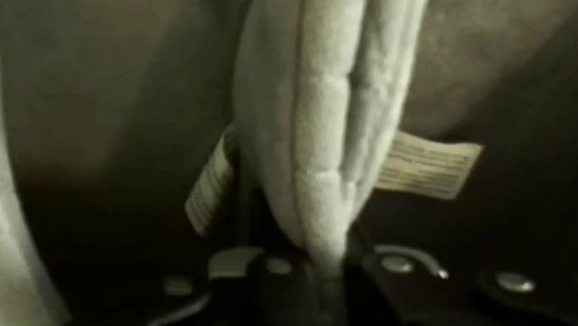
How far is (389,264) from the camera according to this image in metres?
0.134

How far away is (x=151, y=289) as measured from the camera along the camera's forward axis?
0.386ft

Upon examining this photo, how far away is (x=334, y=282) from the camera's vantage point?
0.462ft

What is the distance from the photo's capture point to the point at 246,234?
0.164 m

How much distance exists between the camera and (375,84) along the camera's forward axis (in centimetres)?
13.7

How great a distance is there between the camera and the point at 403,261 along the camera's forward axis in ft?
0.445

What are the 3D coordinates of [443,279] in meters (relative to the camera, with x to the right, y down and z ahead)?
(0.026, 0.020, 0.132)

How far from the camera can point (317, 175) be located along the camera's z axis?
13.9 cm

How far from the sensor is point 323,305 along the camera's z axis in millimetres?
127

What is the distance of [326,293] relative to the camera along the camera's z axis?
0.139 meters
